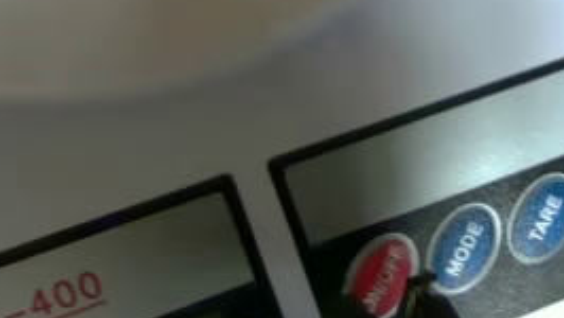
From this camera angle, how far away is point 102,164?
10.6cm

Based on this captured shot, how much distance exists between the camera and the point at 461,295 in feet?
0.364

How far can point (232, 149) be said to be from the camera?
0.348ft

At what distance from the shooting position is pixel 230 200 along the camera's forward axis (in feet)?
0.352

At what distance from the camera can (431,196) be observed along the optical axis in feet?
0.354

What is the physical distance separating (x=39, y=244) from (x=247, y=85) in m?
0.037

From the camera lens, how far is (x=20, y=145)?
0.344 feet

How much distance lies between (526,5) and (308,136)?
0.041 metres

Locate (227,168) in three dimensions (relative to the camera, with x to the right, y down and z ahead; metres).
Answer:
(-0.008, 0.001, 0.106)

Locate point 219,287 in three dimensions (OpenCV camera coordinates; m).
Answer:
(-0.009, 0.019, 0.109)

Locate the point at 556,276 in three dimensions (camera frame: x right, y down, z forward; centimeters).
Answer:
(4.6, 2.0, 11.1)

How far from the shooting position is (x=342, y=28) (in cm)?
10.4

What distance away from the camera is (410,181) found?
107 millimetres

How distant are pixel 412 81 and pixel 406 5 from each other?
0.012m

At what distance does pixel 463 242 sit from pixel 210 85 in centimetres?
4.7

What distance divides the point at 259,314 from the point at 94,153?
3.5cm

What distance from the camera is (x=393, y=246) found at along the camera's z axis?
10.9 cm
